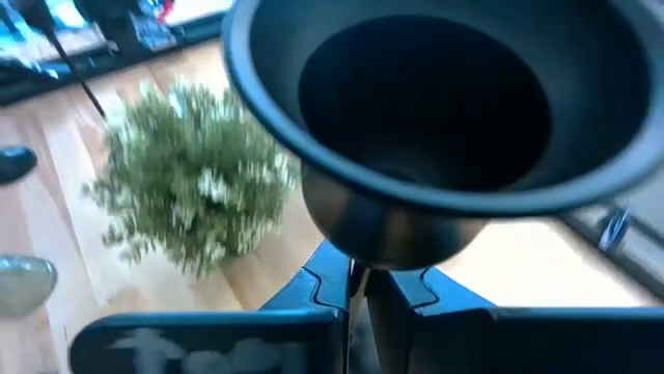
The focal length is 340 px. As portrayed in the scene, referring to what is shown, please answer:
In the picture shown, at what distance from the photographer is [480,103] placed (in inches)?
3.01

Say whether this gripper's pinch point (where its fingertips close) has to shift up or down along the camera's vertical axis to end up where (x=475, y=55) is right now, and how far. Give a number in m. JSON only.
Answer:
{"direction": "up", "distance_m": 0.047}

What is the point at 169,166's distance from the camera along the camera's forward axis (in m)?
0.253

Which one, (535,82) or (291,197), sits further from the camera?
(291,197)

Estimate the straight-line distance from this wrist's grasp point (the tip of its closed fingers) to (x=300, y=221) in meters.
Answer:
0.346

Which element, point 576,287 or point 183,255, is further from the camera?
point 576,287

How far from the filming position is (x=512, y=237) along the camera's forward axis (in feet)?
1.459

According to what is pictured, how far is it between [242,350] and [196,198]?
24.4 centimetres

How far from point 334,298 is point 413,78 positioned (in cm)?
5.3

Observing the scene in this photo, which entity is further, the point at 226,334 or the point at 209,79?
the point at 209,79

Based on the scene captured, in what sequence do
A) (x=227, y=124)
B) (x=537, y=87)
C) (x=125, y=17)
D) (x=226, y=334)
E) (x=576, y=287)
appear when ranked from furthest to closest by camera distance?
1. (x=125, y=17)
2. (x=576, y=287)
3. (x=227, y=124)
4. (x=537, y=87)
5. (x=226, y=334)

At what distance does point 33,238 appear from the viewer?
42.5 centimetres

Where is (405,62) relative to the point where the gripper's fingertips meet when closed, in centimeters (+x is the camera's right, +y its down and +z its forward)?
(0.7, -4.7, -3.1)

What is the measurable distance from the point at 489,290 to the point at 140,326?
43.9cm

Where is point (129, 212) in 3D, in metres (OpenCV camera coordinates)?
(-0.158, 0.022, 0.265)

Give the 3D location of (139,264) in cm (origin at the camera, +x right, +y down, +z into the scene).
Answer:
(-23.0, 9.6, 40.8)

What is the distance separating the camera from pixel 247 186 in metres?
0.269

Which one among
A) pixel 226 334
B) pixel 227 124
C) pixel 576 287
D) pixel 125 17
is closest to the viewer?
pixel 226 334

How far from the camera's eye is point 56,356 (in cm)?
34.7

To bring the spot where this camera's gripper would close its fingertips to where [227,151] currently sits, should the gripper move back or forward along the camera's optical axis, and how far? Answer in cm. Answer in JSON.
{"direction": "forward", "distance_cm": 15.8}

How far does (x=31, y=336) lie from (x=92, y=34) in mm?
560

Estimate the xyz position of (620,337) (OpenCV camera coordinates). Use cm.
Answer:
(3.0, 1.6, 3.4)

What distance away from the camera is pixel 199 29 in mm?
689

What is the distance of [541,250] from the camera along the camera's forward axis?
0.434 m

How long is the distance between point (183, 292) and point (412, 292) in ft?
1.278

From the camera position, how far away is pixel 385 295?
0.077m

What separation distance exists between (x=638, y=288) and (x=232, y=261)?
496 millimetres
